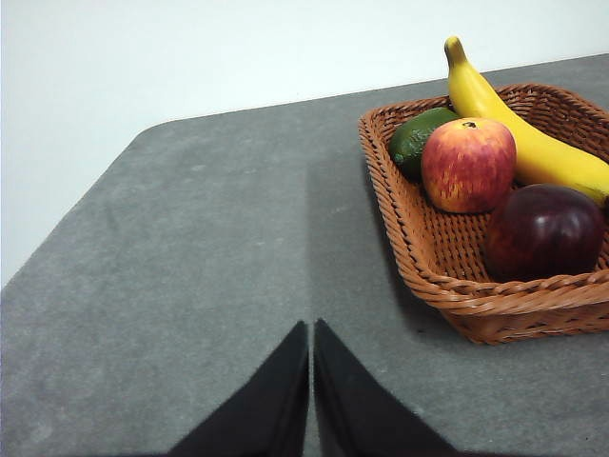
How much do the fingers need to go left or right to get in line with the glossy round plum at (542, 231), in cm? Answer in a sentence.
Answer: With respect to the gripper tips, the lateral displacement of the glossy round plum at (542, 231) is 12.5 centimetres right.
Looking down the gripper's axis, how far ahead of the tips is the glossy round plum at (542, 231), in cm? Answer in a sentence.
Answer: In the gripper's forward direction, the gap from the tips to the glossy round plum at (542, 231) measures 11.7 centimetres.
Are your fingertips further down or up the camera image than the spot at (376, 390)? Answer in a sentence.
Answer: In the camera image, the fingertips appear further up.
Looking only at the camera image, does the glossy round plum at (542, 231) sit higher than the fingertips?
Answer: Yes.
